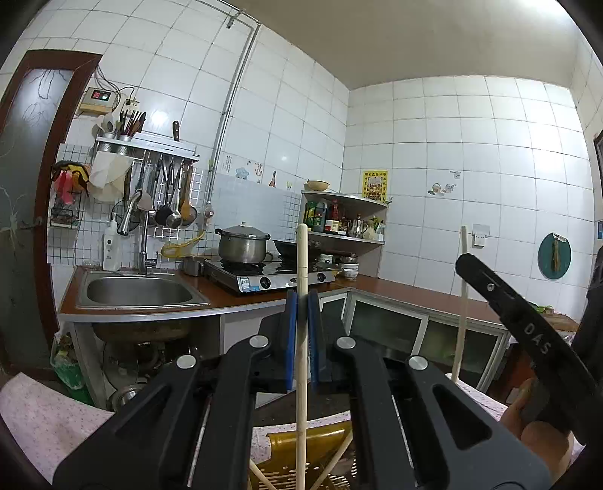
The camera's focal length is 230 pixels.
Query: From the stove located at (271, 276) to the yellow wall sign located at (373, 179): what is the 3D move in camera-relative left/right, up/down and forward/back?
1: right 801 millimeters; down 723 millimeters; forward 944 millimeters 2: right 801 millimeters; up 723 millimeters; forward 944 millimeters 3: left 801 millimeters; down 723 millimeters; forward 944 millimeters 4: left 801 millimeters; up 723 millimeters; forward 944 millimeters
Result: 2
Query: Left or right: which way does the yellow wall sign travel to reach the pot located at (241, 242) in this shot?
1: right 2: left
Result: 2
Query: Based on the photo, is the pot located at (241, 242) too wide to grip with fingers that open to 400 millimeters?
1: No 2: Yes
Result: 1
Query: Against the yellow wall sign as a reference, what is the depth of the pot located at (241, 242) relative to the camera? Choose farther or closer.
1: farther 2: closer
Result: 2
